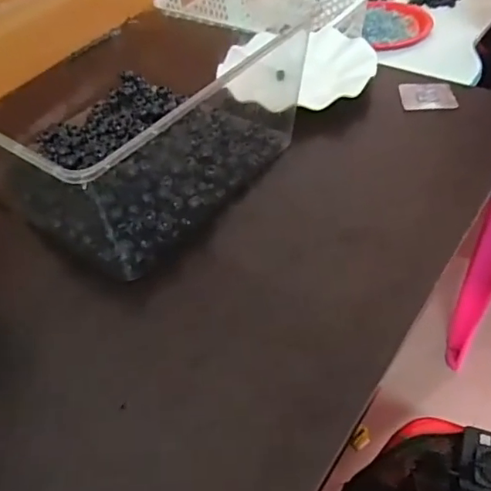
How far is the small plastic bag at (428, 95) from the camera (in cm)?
63.0
